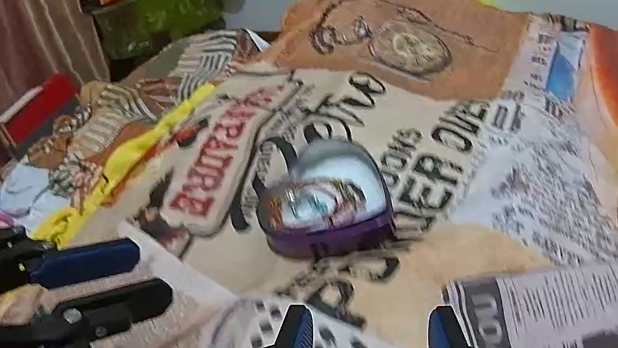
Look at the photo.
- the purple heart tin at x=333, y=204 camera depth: 290mm
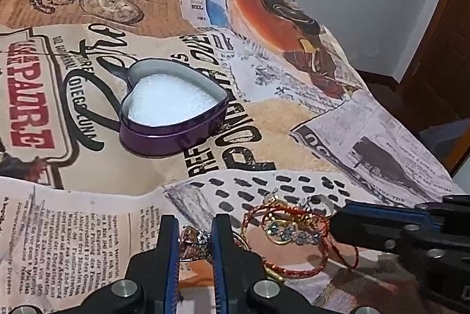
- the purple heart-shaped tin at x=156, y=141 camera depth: 275mm
